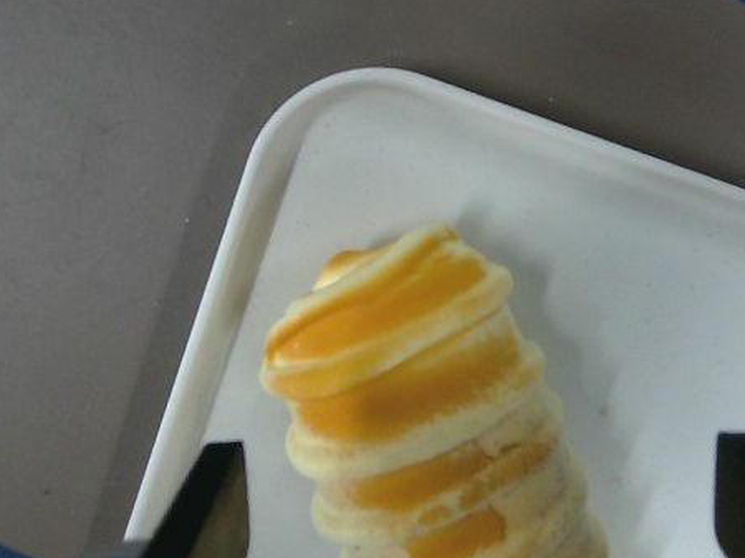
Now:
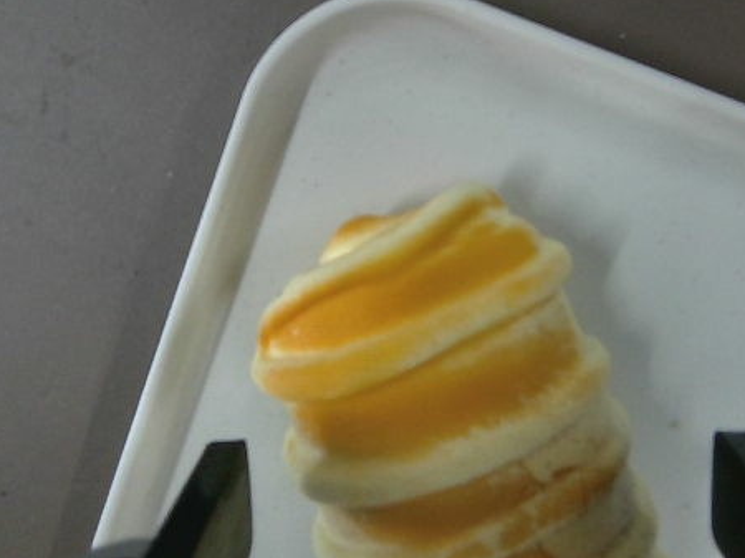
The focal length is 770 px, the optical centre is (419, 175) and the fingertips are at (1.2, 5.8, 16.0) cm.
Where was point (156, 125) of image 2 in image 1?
[175, 180]
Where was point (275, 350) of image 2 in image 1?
[279, 360]
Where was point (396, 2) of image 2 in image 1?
[369, 81]
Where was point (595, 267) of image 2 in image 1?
[535, 284]
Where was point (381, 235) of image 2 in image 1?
[362, 267]
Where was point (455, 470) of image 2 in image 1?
[423, 448]
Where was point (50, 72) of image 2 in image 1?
[87, 139]
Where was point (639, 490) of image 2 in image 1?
[572, 463]
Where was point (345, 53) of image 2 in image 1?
[329, 119]
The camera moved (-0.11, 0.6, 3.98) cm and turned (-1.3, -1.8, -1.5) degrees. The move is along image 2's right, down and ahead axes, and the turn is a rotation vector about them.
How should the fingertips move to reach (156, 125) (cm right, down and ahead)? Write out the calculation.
In image 1: (175, 180)
Lens distortion: small
With the camera's turn undone = (175, 180) rotated by (1.3, 1.8, 1.5) degrees = (201, 157)
Disparity in x = 201 - 156 = 45 px
Pixels from centre = 201 - 419 = -218 px
Depth = (focal length * move right - pixels from centre * move ahead) / disparity = (770 * (-0.11) - (-218) * 3.98) / 45 = (-84.7 - (-867.64)) / 45 = 782.94 / 45 = 17.4 cm
Right of the camera = (x - centre x) * depth / focal length = (156 - 419) * 17.4 / 770 = -5.9 cm
Down from the camera = (y - centre y) * depth / focal length = (125 - 175) * 17.4 / 770 = -1.1 cm
Offset = (right, down, depth) - fingertips = (-5.9, -1.1, 17.4) - (1.2, 5.8, 16.0) = (-7.1, -6.9, 1.4) cm
Would closing now pinch that exact spot? no
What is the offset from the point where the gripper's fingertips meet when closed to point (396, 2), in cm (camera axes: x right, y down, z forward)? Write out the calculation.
In image 1: (369, 81)
Lens distortion: small
With the camera's turn undone = (369, 81) rotated by (1.3, 1.8, 1.5) degrees = (396, 62)
Disparity in y = 62 - 2 = 60 px
Pixels from centre = 62 - 175 = -113 px
Depth = (focal length * move down - pixels from centre * move ahead) / disparity = (770 * 0.6 - (-113) * 3.98) / 60 = (462 - (-449.74)) / 60 = 911.74 / 60 = 15.2 cm
Right of the camera = (x - centre x) * depth / focal length = (396 - 419) * 15.2 / 770 = -0.5 cm
Down from the camera = (y - centre y) * depth / focal length = (2 - 175) * 15.2 / 770 = -3.4 cm
Offset = (right, down, depth) - fingertips = (-0.5, -3.4, 15.2) - (1.2, 5.8, 16.0) = (-1.7, -9.2, -0.8) cm
Would closing now pinch that exact spot? no
